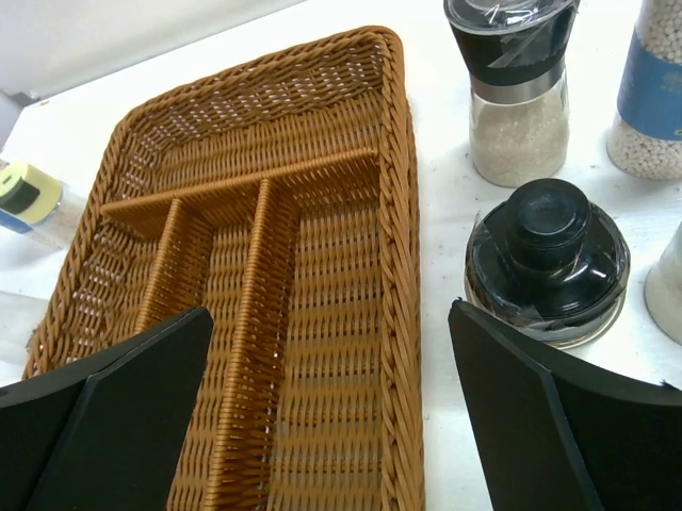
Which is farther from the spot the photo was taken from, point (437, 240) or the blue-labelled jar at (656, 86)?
Point (437, 240), I'd say.

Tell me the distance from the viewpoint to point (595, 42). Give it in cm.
About 31.5 centimetres from the camera.

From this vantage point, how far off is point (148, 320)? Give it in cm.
It's 29.2 centimetres away.

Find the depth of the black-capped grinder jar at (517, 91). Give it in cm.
21.6 centimetres or so.

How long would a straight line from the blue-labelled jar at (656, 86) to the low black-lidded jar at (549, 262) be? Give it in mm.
Roughly 136 millimetres in a straight line.

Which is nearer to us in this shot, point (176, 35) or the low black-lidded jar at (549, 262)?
It looks like the low black-lidded jar at (549, 262) is nearer.

